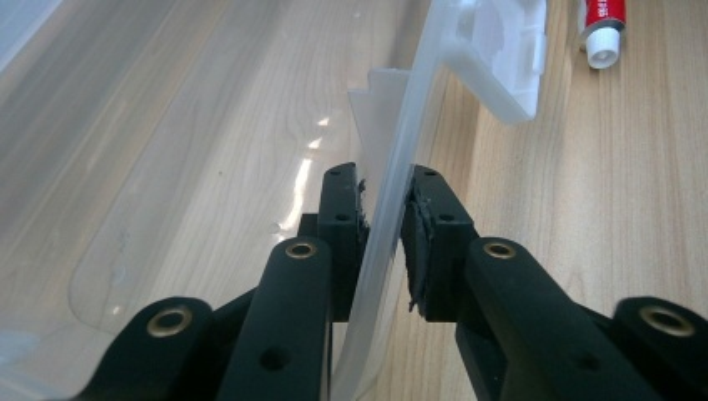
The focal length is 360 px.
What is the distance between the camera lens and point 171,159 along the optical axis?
0.222 meters

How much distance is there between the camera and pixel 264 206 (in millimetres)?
198

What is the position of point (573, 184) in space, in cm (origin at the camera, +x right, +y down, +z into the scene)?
(10.8, -0.8, 17.7)

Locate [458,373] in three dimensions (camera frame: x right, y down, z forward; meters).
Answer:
(0.043, 0.072, 0.150)

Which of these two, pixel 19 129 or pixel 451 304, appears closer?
pixel 451 304

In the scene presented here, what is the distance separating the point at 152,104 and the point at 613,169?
0.912 feet

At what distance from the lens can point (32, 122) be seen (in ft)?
0.825

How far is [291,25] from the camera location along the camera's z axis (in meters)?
0.258

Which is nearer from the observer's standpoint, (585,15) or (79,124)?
(585,15)

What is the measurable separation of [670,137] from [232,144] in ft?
0.771

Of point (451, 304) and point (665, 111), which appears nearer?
point (451, 304)

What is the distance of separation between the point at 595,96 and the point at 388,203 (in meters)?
0.168

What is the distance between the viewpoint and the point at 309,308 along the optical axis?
0.062 m

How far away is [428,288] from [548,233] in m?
0.113

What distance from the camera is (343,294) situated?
0.087 meters

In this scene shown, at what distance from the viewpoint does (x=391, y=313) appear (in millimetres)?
165

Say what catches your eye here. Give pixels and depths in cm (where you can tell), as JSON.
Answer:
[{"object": "tube", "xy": [603, 25], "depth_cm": 19.3}, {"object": "white latch", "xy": [501, 57]}]

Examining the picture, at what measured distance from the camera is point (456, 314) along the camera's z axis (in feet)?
0.279
